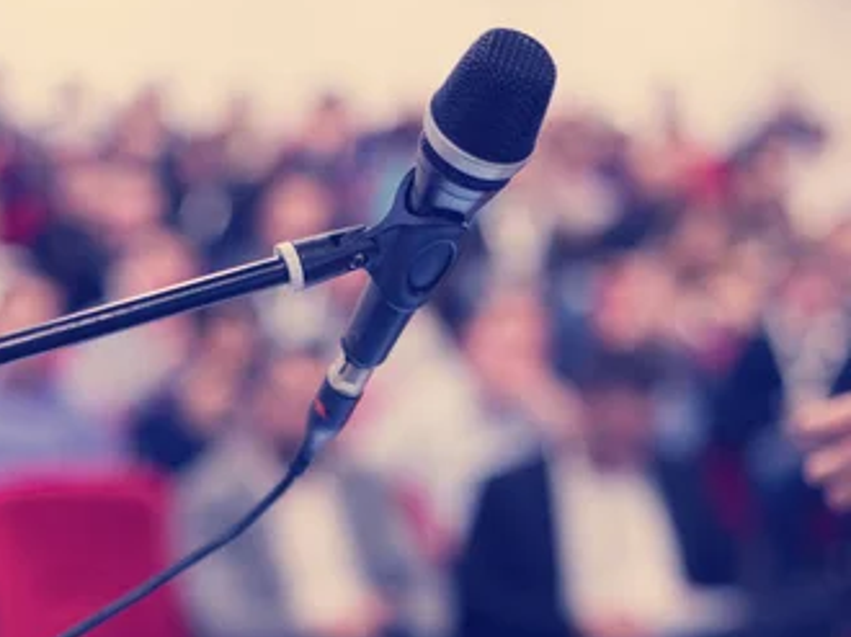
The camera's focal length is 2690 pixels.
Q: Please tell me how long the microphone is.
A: 7.9 inches
